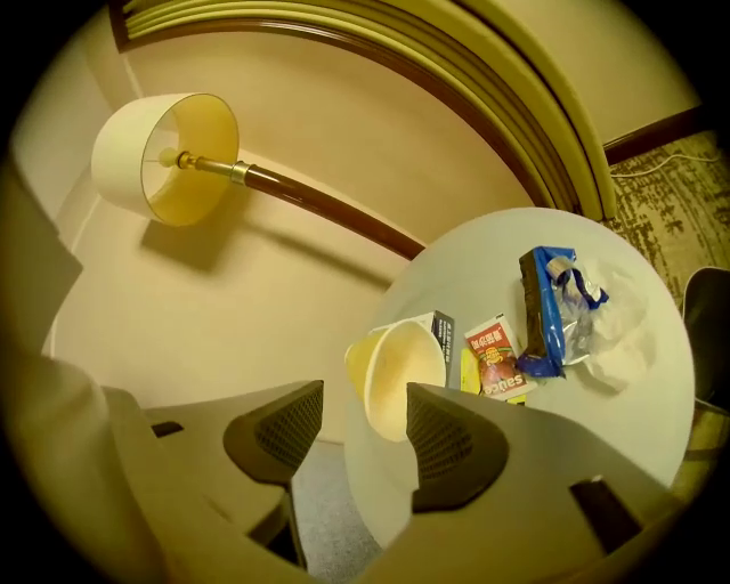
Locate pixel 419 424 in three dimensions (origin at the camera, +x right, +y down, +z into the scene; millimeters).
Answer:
(29, 72, 80)

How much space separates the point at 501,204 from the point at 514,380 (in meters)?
0.698

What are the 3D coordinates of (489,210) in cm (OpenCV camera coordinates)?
(49.7, -34.4, 56.7)

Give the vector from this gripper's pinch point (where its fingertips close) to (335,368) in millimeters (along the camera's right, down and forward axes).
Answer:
(-119, 246, 557)

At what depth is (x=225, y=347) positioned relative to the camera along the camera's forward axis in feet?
1.683

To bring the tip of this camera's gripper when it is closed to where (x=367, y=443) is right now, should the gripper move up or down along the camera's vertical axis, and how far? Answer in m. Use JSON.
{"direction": "down", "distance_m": 0.207}

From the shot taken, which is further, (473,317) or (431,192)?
(431,192)

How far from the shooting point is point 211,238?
0.522 meters

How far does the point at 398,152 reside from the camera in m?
0.500

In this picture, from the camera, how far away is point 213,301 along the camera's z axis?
20.21 inches

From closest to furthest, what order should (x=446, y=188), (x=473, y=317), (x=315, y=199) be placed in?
(x=473, y=317) → (x=315, y=199) → (x=446, y=188)

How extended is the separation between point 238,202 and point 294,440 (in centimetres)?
84.6

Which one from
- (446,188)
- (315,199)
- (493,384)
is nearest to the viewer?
(493,384)

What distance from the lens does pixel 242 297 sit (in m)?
0.558

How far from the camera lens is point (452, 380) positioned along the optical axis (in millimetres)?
171

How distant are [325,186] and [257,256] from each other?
1.482ft

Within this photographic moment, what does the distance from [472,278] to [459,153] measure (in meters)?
0.502

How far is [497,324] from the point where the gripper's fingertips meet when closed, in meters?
0.156

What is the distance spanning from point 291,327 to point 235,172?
0.534 m

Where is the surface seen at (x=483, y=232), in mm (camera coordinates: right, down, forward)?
(178, -97, 226)

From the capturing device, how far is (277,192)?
38.2 cm

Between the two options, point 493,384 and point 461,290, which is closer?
point 493,384

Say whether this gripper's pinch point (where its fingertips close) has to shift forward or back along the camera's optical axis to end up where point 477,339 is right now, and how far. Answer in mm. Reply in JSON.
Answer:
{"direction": "forward", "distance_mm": 60}

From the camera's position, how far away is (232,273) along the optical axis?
0.550 m

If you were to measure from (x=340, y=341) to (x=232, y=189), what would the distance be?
78.5 cm

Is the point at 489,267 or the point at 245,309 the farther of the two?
the point at 245,309

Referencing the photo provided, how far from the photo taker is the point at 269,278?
1.984 feet
